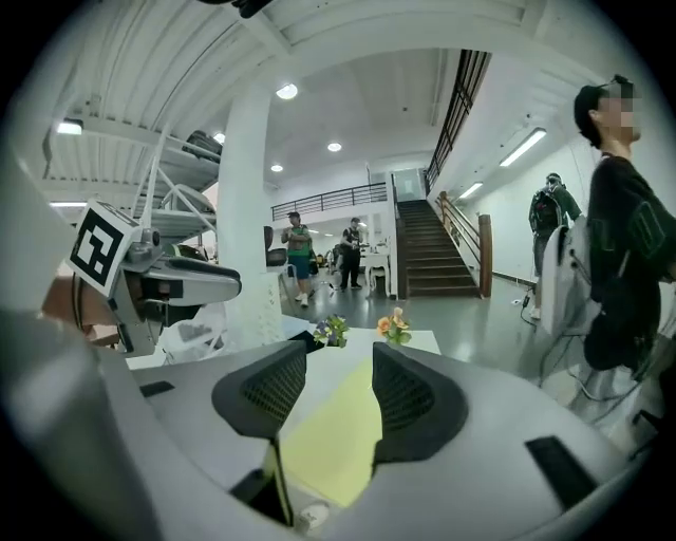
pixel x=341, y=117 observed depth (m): 4.45
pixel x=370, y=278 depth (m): 2.90
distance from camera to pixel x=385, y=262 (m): 2.68
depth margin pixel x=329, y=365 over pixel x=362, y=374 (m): 0.11
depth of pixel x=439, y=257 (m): 2.93
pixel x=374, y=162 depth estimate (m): 6.32
